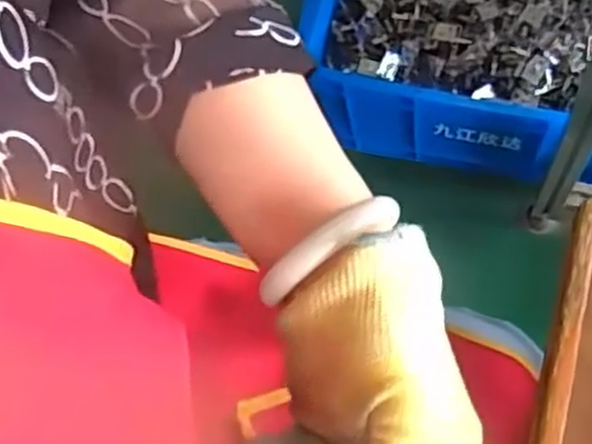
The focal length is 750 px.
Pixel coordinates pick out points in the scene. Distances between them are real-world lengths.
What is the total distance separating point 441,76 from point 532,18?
0.15 m

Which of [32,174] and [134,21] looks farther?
[134,21]

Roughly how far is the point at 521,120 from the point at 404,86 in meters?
0.17

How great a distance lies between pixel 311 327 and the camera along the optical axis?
0.30m

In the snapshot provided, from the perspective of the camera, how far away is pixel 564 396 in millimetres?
339

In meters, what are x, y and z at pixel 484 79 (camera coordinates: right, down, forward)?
(0.273, -0.207, 1.046)

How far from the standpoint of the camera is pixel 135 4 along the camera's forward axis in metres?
0.34

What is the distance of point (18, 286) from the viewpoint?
0.21 meters

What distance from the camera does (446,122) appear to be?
1084 millimetres

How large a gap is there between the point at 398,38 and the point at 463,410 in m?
0.87

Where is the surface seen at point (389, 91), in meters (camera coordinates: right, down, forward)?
(0.133, -0.183, 1.038)

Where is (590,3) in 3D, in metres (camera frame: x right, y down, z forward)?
(0.431, -0.322, 1.036)

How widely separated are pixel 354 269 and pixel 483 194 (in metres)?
0.97

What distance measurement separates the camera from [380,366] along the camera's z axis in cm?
27.7

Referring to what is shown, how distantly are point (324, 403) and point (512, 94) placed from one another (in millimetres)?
845

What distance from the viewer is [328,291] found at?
0.30 m

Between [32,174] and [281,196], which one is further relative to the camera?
[281,196]

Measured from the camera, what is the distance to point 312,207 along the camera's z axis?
31.5 centimetres

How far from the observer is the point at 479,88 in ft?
3.45

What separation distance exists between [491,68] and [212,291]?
0.70 meters
